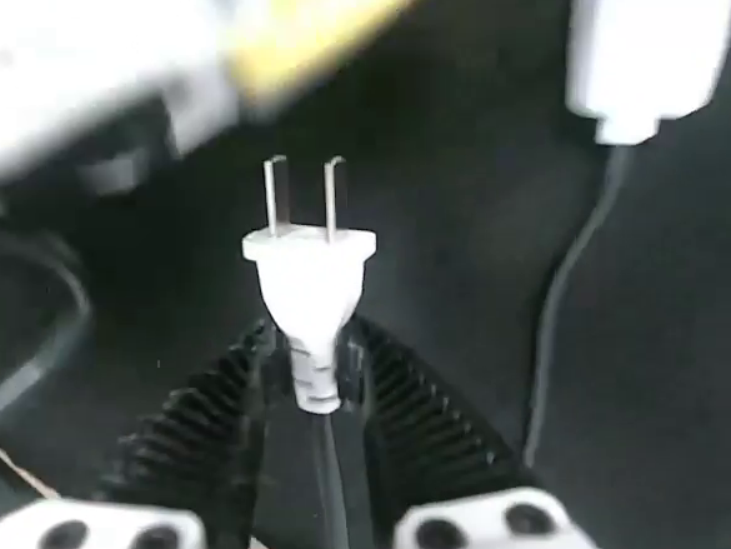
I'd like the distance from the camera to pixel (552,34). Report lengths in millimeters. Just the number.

153

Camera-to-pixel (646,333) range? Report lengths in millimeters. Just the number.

192

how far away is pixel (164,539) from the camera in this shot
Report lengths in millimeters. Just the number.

76

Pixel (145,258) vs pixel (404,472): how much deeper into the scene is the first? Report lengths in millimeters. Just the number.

87

